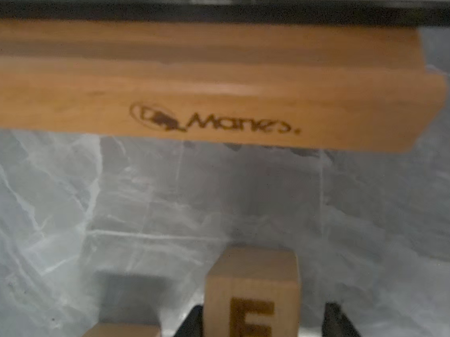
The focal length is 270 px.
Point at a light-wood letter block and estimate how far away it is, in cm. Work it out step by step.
Position in the image: (251, 308)
Edge pixels: (203, 310), (299, 317)
Apparent size = √((299 − 203)² + (317 − 310)²) = 96 px
Actual size ≈ 2.9 cm
Depth = focal length × actual size / apparent size = 270 × 2.9 / 96 = 8.2 cm
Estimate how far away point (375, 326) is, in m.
0.108
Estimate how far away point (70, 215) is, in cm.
11.9
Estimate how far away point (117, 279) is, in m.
0.117
